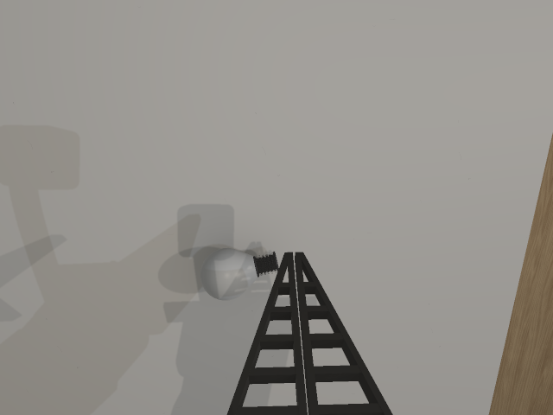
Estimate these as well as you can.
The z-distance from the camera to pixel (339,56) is twenty-three centimetres.
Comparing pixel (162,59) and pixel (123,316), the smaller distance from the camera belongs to pixel (162,59).
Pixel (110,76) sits twenty-two centimetres from the camera.
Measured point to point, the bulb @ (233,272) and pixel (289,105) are thirteen centimetres apart.
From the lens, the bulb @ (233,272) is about twenty-two centimetres away.
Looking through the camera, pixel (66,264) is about twenty-four centimetres away.
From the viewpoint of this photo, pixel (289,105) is twenty-three centimetres away.
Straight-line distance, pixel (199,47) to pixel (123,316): twenty-one centimetres.
